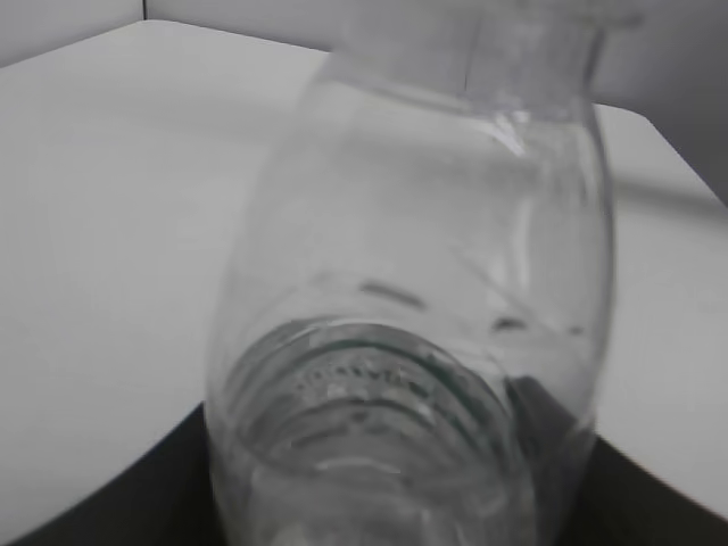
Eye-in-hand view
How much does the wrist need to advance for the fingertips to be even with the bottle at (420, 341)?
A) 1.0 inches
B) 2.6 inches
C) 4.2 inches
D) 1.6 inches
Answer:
C
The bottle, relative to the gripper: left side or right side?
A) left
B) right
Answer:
B
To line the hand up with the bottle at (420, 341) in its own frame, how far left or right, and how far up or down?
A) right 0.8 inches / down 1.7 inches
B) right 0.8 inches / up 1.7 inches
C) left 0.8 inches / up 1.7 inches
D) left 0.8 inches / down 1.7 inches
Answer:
A
